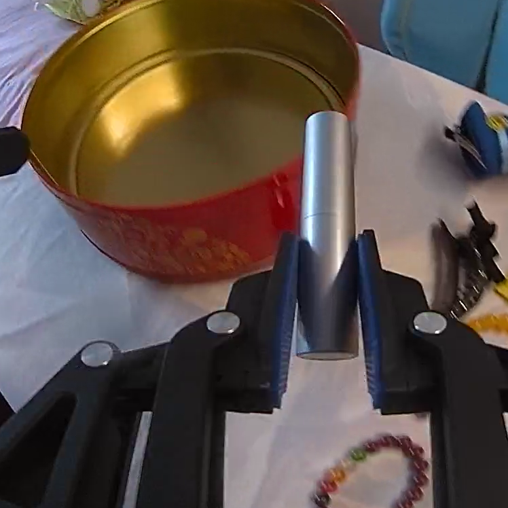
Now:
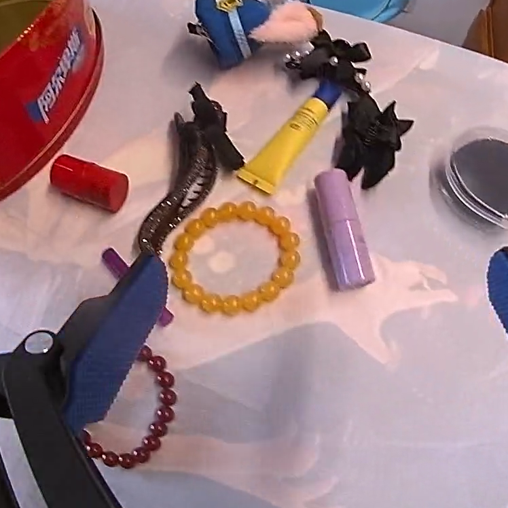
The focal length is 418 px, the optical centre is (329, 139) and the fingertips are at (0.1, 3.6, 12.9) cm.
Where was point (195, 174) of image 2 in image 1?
[470, 288]
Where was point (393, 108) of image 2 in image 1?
out of view
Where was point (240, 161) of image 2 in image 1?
[500, 277]
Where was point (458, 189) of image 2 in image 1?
out of view
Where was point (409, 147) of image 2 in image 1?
out of view
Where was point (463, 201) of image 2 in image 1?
out of view
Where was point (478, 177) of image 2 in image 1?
out of view
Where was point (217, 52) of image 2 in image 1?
[478, 165]
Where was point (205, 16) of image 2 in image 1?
[477, 133]
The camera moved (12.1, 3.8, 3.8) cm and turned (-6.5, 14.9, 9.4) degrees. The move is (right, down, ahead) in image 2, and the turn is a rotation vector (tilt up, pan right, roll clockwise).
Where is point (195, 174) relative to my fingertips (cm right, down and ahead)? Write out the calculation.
In image 1: (470, 288)
Lens distortion: too large to triangulate
Depth by eye ≈ 24.7 cm
Right of the camera ≈ -8.3 cm
Down from the camera ≈ 2.2 cm
Offset = (right, down, depth) - fingertips = (-8.3, 2.2, 24.7) - (0.1, 3.6, 12.9) = (-8.4, -1.4, 11.8) cm
Would the fingertips close on that exact spot? no
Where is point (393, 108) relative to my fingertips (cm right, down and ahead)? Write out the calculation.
In image 1: out of view, so can't triangulate
Depth by eye ≈ 30.0 cm
Right of the camera = (x - centre x) × depth / focal length = (393 - 329) × 30.0 / 418 = 4.6 cm
Down from the camera = (y - centre y) × depth / focal length = (108 - 139) × 30.0 / 418 = -2.2 cm
Offset = (right, down, depth) - fingertips = (4.6, -2.2, 30.0) - (0.1, 3.6, 12.9) = (4.5, -5.8, 17.1) cm
Would the fingertips close on that exact spot? no
